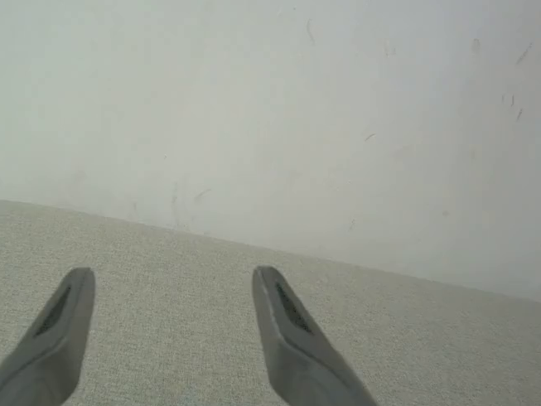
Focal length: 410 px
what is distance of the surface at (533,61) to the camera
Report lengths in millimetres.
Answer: 560
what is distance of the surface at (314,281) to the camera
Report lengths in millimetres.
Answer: 400
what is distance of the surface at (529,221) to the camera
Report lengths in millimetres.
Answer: 668
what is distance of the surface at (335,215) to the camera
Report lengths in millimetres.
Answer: 627
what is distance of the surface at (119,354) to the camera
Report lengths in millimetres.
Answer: 248
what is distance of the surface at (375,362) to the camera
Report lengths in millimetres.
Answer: 310
